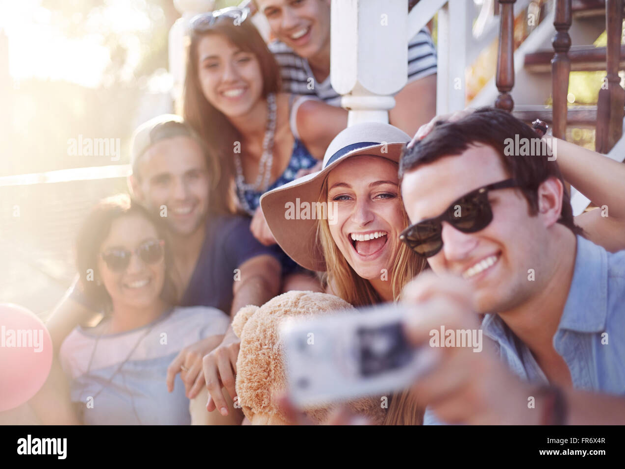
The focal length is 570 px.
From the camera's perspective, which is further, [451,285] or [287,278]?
[287,278]

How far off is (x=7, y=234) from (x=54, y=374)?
84cm

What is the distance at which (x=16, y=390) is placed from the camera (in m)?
2.33

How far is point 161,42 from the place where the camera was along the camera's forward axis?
344 inches

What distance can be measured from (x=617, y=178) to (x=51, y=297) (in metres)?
2.54

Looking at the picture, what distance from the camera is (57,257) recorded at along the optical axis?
2.92 meters

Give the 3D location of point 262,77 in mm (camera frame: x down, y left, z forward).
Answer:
(-779, 246, 2814)

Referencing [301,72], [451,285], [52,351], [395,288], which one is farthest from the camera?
[301,72]

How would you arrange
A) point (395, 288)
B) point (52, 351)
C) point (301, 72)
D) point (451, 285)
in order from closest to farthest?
1. point (451, 285)
2. point (395, 288)
3. point (52, 351)
4. point (301, 72)

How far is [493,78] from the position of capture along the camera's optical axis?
293cm

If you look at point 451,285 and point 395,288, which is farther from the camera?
point 395,288

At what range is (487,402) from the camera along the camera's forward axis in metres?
1.14

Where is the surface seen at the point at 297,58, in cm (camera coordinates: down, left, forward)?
(-96, 8, 308)

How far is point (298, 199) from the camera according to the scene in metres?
2.10

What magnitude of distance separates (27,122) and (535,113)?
302 centimetres

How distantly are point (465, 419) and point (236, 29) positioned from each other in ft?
7.17

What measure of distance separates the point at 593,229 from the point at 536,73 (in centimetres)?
160

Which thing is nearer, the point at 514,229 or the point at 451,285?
the point at 451,285

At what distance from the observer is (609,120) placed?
7.44ft

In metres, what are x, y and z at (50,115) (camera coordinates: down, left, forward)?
(-0.92, 2.03, 4.39)

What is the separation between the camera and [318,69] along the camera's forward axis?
10.0ft

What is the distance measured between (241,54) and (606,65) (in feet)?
5.48

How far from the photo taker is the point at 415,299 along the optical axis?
1082 millimetres
